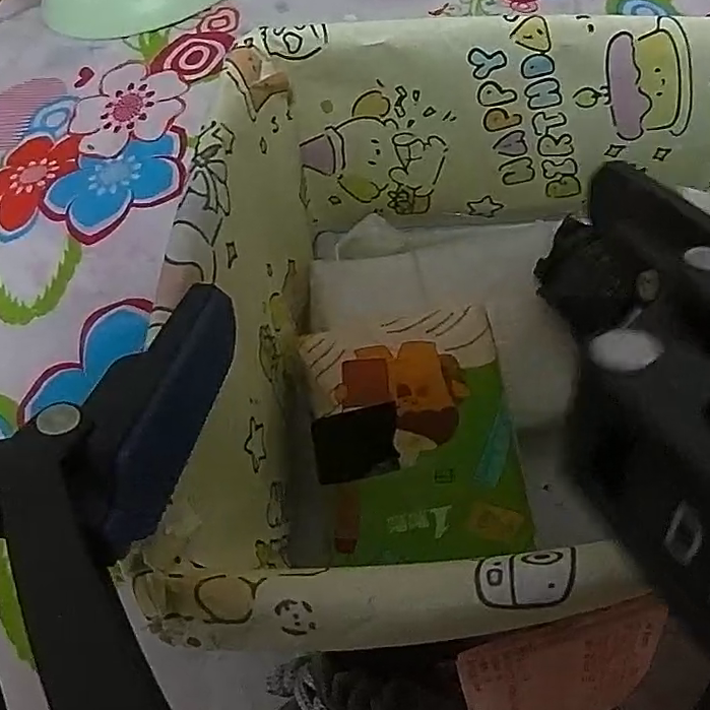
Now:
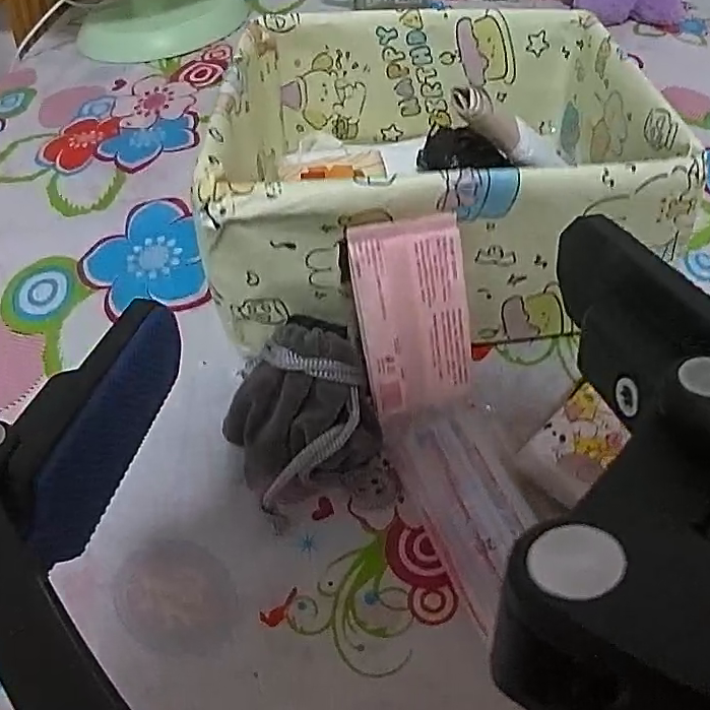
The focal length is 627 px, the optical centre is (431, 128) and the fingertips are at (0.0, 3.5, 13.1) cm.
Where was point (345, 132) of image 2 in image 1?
[409, 207]
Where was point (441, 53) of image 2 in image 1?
[577, 89]
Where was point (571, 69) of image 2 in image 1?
out of view
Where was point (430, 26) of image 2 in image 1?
[561, 47]
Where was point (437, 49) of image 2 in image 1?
[571, 83]
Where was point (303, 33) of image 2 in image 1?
[337, 58]
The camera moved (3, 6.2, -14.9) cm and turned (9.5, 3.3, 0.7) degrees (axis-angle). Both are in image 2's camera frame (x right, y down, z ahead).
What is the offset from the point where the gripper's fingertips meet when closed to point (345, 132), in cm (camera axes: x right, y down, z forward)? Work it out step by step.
Same point in image 1: (409, 207)
Lens distortion: small
With the camera's turn undone = (409, 207) rotated by (-9.5, -3.3, -0.7) degrees = (373, 317)
Shift in y = 317 - 132 = 185 px
Pixels from centre = 317 - 128 = 189 px
Depth = (focal length · move down - pixels from centre · move ahead) / shift = (627 · 6.2 - 189 · (-14.9)) / 185 = (3887.4 - (-2816.1)) / 185 = 6703.5 / 185 = 36.2 cm
Right of the camera = (x - centre x) · depth / focal length = (345 - 431) · 36.2 / 627 = -5.0 cm
Down from the camera = (y - centre y) · depth / focal length = (132 - 128) · 36.2 / 627 = 0.2 cm
Offset = (right, down, depth) - fingertips = (-5.0, 0.2, 36.2) - (0.0, 3.5, 13.1) = (-5.0, -3.3, 23.1) cm
Would closing now pinch that exact spot? no
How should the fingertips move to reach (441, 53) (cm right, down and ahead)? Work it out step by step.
Same point in image 1: (577, 89)
Lens distortion: small
With the camera's turn undone = (577, 89) rotated by (-9.5, -3.3, -0.7) degrees = (540, 192)
Shift in y = 192 - 53 = 139 px
Pixels from centre = 192 - 128 = 64 px
Depth = (focal length · move down - pixels from centre · move ahead) / shift = (627 · 6.2 - 64 · (-14.9)) / 139 = (3887.4 - (-953.6)) / 139 = 4841 / 139 = 34.8 cm
Right of the camera = (x - centre x) · depth / focal length = (441 - 431) · 34.8 / 627 = 0.6 cm
Down from the camera = (y - centre y) · depth / focal length = (53 - 128) · 34.8 / 627 = -4.2 cm
Offset = (right, down, depth) - fingertips = (0.6, -4.2, 34.8) - (0.0, 3.5, 13.1) = (0.6, -7.7, 21.7) cm
Would closing now pinch that exact spot? no
